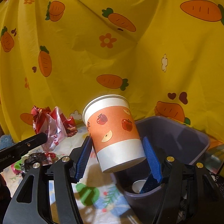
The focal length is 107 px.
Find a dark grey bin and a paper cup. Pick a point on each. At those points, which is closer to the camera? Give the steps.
Dark grey bin: pixel (183, 138), depth ≈ 25.5 cm
Paper cup: pixel (114, 133), depth ≈ 10.4 cm
Comparison: 10.4 < 25.5
Closer to the camera: paper cup
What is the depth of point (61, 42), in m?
0.423
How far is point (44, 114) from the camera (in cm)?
14.2
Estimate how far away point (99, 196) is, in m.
0.188
